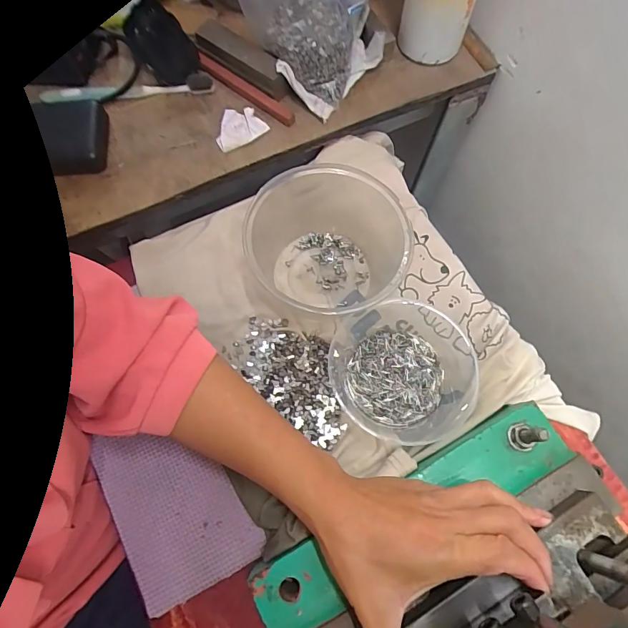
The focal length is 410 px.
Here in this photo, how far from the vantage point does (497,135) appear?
54.5 cm

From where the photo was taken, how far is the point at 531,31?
0.43 m

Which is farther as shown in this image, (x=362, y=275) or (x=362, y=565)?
(x=362, y=275)

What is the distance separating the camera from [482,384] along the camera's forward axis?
1.227 feet

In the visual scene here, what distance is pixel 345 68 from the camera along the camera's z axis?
444mm

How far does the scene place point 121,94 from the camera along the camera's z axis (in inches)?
17.26

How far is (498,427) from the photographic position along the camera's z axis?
325mm

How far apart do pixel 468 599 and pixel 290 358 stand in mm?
220

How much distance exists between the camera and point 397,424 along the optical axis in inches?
14.28

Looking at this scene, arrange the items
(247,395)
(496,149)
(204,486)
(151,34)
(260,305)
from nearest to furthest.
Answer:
(247,395)
(204,486)
(260,305)
(151,34)
(496,149)

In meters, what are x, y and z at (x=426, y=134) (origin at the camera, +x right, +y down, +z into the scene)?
(0.149, -0.237, 0.545)

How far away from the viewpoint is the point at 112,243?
45.8 cm

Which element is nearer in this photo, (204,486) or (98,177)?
(204,486)

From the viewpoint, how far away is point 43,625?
0.39 m

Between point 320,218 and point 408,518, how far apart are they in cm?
29.8

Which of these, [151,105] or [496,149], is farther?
[496,149]

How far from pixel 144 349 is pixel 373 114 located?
0.34 metres

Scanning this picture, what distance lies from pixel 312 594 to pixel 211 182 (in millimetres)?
370

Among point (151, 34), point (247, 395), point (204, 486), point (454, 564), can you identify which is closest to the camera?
point (454, 564)

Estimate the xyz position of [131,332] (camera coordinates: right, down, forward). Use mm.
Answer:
(-127, 13, 288)

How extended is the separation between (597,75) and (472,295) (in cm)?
27.6

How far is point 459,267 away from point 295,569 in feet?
1.03

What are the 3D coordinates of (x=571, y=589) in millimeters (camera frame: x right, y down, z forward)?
(163, 174, 262)
